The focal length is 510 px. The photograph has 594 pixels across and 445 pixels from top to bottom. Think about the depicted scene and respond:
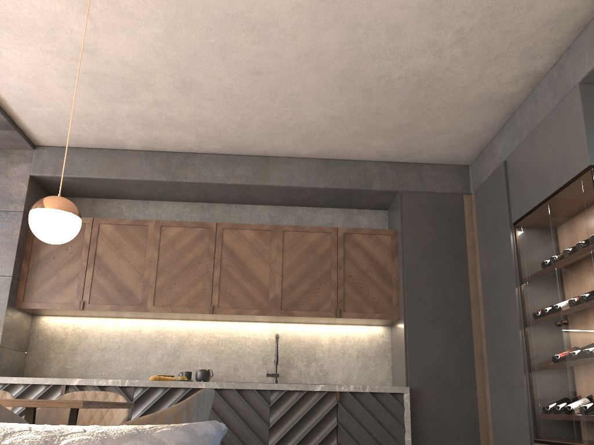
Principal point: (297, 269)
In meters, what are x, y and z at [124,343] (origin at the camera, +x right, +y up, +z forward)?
(-1.61, -0.70, 4.78)

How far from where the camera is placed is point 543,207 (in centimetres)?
357

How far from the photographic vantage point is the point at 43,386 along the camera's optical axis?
4104 millimetres

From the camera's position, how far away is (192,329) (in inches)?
191

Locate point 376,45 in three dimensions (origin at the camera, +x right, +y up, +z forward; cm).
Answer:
(52, 146, 334)

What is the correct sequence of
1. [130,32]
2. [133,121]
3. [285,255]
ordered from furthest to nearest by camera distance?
[285,255], [133,121], [130,32]

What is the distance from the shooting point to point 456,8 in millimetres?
3023

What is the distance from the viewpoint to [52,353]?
4718mm

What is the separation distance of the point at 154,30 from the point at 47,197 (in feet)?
4.72

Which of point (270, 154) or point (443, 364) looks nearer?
point (443, 364)

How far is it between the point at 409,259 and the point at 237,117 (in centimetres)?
194

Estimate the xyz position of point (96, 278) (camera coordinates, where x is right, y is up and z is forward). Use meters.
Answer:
(-1.79, -0.08, 4.58)

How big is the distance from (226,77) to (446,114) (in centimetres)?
176

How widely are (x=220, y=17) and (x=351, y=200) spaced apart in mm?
2339

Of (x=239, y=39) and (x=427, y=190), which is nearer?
(x=239, y=39)

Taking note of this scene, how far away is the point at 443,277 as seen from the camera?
4.59 meters

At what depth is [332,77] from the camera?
3677mm

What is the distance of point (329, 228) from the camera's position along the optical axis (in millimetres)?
4819

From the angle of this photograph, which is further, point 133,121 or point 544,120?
point 133,121

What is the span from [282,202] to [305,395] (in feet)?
6.45

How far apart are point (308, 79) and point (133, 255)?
2.22 metres

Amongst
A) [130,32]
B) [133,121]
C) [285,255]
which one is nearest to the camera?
[130,32]

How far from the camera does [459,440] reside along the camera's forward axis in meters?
4.23
